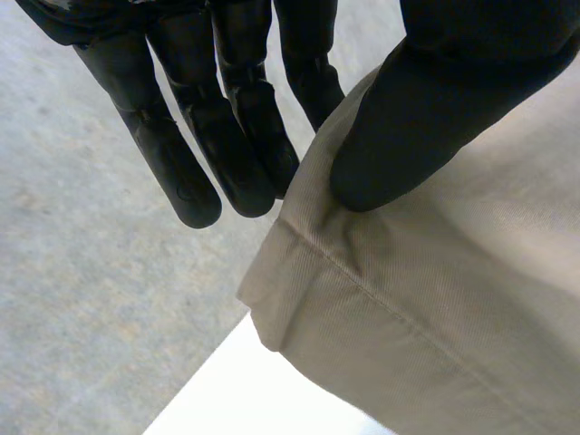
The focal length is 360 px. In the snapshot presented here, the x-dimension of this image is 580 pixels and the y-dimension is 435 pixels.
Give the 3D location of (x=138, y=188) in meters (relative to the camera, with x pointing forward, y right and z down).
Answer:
(0.612, -0.263, -0.056)

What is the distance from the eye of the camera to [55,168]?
0.563 metres

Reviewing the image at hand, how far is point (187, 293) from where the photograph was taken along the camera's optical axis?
25.62 inches

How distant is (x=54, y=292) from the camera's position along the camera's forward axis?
22.32 inches

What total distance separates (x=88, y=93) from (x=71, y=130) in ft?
0.221

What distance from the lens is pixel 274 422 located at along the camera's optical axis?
42.5 centimetres

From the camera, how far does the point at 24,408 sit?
1.823ft

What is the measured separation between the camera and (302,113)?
73.2 cm

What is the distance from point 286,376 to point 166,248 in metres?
0.313

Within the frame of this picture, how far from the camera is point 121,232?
604mm

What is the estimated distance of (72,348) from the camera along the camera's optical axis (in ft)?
1.900

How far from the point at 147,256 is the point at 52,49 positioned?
361 mm

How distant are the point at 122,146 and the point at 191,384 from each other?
43.7 cm

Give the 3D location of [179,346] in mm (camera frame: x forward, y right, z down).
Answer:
(648, -203, 231)

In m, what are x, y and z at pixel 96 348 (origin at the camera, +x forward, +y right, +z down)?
(0.593, -0.327, 0.215)

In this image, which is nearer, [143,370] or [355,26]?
[143,370]

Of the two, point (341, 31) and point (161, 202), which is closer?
point (161, 202)

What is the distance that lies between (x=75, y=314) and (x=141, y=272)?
120 millimetres

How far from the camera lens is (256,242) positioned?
0.702 metres

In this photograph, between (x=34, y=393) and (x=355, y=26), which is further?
(x=355, y=26)

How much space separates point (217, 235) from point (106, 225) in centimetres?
19.0
